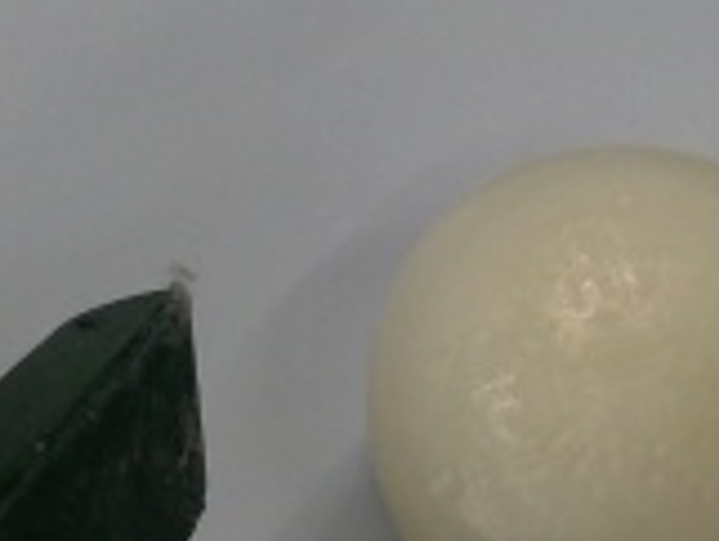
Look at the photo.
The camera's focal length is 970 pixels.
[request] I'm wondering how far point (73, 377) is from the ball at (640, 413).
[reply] 6.1 cm
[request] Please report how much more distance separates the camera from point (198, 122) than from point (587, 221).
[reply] 5.3 cm
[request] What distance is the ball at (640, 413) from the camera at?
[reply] 10.8 cm
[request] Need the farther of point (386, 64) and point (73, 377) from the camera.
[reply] point (386, 64)
